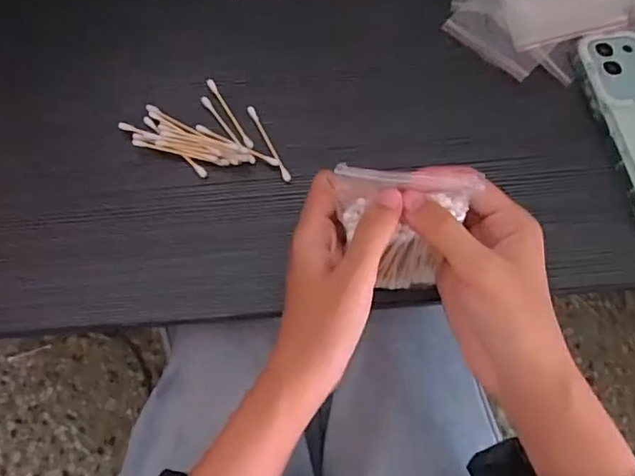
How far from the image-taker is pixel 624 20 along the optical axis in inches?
16.51

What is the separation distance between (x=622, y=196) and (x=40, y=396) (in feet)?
2.628

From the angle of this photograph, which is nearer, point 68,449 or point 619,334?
point 68,449

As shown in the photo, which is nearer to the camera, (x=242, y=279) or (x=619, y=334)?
(x=242, y=279)

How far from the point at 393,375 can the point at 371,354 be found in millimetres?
21

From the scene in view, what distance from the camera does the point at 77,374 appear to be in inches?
32.33

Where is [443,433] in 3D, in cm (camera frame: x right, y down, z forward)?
(8.0, 12.6, 36.3)

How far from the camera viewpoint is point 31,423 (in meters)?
0.788

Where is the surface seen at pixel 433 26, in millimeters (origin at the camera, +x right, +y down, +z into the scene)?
(94, -173, 456)

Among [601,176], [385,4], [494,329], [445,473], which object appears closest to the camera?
[494,329]

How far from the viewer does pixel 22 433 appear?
785 mm

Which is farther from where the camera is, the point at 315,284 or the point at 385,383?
the point at 385,383

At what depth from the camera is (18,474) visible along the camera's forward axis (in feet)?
2.506

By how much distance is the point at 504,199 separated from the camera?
1.017 feet

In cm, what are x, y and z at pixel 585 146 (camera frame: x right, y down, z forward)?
(19.1, -6.6, 41.1)

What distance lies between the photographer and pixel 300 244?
296 mm

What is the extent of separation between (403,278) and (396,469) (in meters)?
0.123

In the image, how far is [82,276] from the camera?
0.370m

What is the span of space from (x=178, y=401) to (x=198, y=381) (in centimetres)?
1.9

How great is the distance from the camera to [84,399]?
80.6 centimetres

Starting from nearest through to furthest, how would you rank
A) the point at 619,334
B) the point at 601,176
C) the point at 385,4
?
the point at 601,176
the point at 385,4
the point at 619,334

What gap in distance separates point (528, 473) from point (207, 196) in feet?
0.857

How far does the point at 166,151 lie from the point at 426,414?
0.841ft
